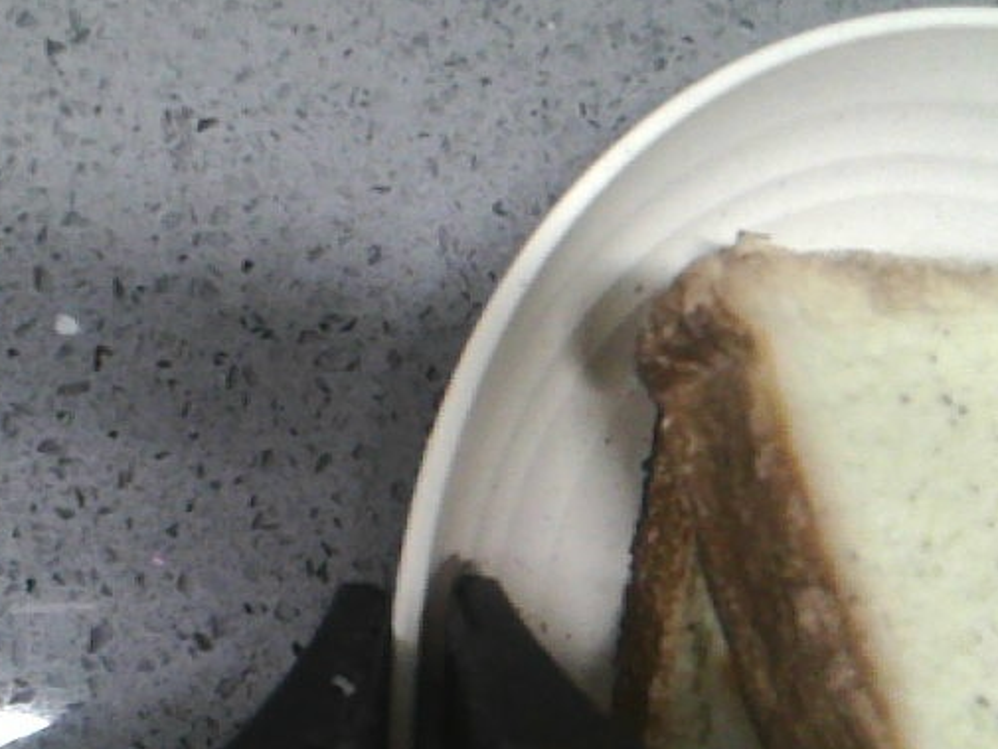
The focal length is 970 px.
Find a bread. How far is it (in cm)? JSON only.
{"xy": [678, 698], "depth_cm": 12.2}
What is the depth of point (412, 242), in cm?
14.2
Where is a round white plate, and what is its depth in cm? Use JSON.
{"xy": [884, 131], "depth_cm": 14.1}
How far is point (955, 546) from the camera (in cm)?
10.8
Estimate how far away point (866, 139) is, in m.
0.141
